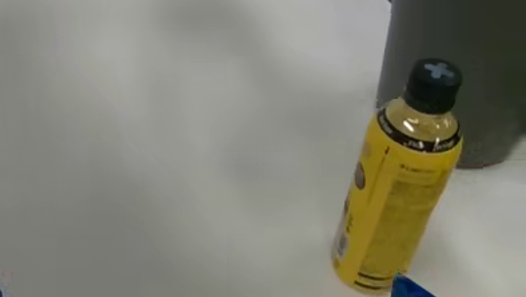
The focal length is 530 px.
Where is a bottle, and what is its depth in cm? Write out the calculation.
Location: (405, 161)
Edge pixels: (360, 155), (441, 193)
Size in the image = √((441 − 360)² + (193 − 155)²) = 89 px
Actual size ≈ 5.9 cm
Distance from the camera = focal length × actual size / size in the image = 530 × 5.9 / 89 = 35.1 cm
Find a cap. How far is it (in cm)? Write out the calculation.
Location: (433, 86)
Edge pixels: (424, 111), (442, 59)
Size in the image = √((442 − 424)² + (111 − 59)²) = 55 px
Actual size ≈ 3.5 cm
Distance from the camera = focal length × actual size / size in the image = 530 × 3.5 / 55 = 33.7 cm
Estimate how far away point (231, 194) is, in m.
0.52
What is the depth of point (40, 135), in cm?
57.7
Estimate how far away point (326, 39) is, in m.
0.73
